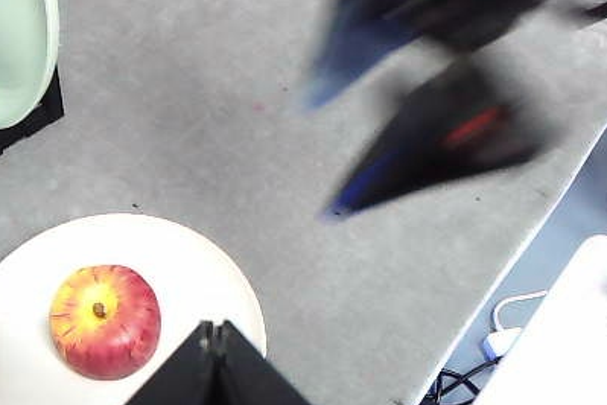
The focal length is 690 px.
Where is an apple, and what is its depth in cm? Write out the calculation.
Position in the image: (104, 317)
Edges: (104, 265), (104, 378)
Size in pixels = 378 - 265 = 113 px
Real size: about 7.8 cm
Depth = focal length * real size / size in pixels = 690 * 7.8 / 113 = 47.6 cm
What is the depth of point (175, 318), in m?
0.494
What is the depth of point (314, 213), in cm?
56.6
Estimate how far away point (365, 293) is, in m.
0.523
